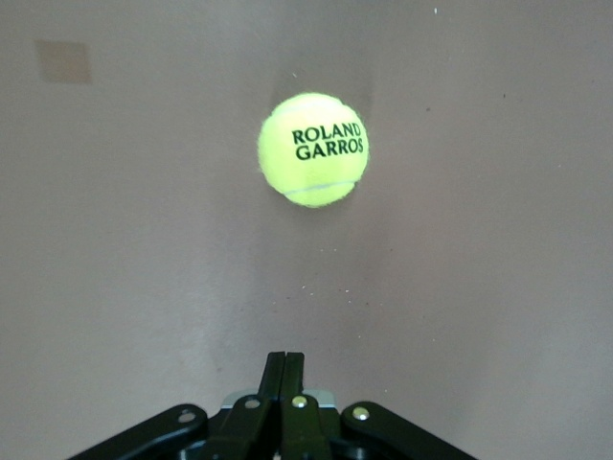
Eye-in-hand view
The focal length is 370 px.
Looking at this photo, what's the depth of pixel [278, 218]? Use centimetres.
The camera is 27.9 cm from pixel [278, 218].
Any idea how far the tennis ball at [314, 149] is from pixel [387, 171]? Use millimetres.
It's about 90 mm.
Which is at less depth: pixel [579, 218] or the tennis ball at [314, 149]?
Looks like the tennis ball at [314, 149].
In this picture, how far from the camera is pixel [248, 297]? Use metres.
Somewhere near 0.299 m.
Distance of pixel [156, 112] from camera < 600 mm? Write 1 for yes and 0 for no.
1
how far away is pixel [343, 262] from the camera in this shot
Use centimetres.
I'd estimate 29.8 cm.
